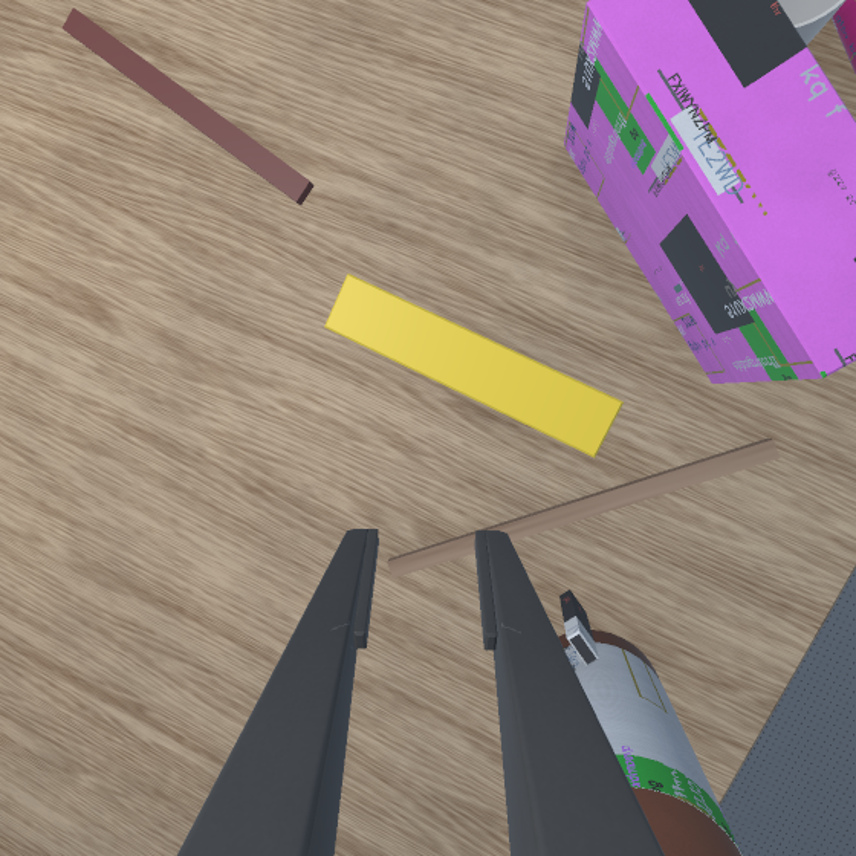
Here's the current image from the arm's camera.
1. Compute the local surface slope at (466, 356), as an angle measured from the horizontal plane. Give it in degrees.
0 deg
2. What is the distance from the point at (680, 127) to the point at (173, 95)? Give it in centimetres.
26.3 centimeters
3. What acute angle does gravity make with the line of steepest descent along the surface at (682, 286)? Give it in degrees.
0 deg
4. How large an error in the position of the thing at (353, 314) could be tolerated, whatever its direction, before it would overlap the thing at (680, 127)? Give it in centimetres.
4.9 centimeters
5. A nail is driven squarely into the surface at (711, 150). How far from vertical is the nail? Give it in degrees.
0 deg
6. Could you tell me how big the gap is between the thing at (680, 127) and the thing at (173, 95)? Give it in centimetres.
12.8 centimeters
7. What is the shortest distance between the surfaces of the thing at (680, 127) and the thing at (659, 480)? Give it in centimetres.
3.3 centimeters
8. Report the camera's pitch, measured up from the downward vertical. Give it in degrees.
10 deg
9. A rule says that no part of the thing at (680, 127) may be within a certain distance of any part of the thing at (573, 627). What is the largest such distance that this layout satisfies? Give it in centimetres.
12.2 centimeters
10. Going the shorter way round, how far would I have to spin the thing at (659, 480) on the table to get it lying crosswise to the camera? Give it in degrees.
20 deg
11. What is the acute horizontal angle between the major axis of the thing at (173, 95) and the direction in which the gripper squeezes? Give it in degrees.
36 deg
